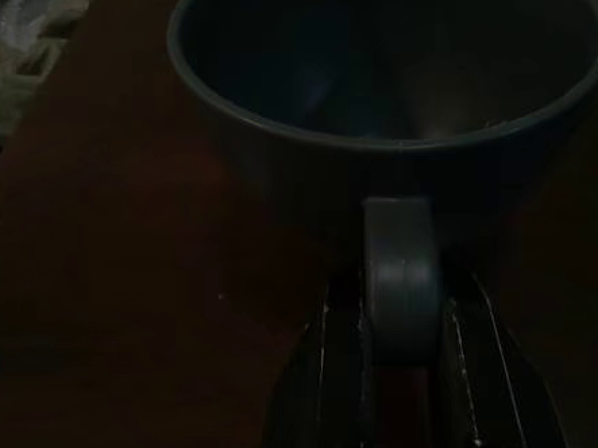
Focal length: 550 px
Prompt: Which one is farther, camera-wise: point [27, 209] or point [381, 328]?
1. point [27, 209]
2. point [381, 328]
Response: 1.

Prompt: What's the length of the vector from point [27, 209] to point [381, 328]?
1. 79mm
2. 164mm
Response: 2.

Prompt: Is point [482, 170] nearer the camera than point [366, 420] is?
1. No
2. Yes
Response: 1.

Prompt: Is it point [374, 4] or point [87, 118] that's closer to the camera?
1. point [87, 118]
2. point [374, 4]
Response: 2.

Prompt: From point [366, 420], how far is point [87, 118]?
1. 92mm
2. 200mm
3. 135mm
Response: 2.

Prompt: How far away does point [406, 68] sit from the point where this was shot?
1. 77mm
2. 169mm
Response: 2.

